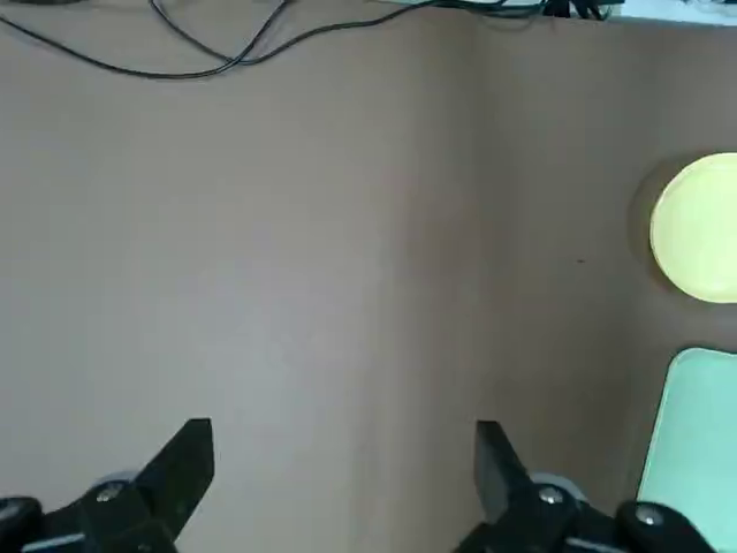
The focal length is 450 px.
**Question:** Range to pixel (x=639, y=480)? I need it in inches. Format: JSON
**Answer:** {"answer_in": 23.1}

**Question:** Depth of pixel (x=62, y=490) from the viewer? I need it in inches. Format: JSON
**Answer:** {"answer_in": 22.8}

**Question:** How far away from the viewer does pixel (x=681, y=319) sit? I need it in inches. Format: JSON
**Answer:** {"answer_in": 22.6}

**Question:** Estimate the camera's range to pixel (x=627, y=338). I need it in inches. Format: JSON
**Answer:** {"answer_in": 22.6}

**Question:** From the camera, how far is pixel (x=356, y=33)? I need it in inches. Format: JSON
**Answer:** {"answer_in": 21.7}

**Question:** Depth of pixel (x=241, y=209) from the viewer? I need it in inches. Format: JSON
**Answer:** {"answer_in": 22.1}

